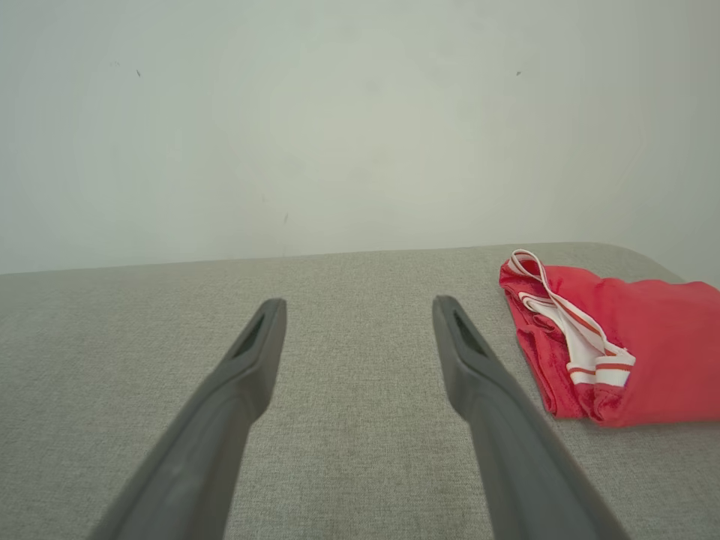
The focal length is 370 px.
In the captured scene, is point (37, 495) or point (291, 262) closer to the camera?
point (37, 495)

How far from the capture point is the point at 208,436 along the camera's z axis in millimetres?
69

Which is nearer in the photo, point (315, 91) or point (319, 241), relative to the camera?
point (315, 91)

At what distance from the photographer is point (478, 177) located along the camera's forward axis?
61.4 cm

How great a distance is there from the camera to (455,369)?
87 mm

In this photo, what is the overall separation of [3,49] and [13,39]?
25 mm

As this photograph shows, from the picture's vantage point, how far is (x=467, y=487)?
189 millimetres

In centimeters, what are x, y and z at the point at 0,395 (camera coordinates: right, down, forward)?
(-27.9, 9.7, 27.8)

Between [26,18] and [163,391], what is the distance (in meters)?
0.656

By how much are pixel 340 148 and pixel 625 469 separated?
1.809ft

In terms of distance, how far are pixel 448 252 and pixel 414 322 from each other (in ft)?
0.566

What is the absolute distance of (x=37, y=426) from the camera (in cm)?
24.9

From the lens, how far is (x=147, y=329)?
13.50 inches

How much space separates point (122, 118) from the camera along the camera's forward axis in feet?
2.016

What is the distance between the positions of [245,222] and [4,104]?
426 mm

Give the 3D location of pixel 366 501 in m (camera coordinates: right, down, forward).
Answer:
(0.003, 0.123, 0.187)

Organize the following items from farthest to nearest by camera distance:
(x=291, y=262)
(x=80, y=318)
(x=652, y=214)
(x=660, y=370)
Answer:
(x=652, y=214) → (x=291, y=262) → (x=80, y=318) → (x=660, y=370)

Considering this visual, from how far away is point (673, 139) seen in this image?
56.7 centimetres

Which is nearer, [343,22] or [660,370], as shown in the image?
[660,370]

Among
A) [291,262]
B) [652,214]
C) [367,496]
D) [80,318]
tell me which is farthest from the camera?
[652,214]

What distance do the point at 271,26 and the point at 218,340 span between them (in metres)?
0.470

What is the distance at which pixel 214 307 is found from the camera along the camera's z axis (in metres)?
0.373

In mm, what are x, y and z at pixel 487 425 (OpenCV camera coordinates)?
(26, 32, 72)
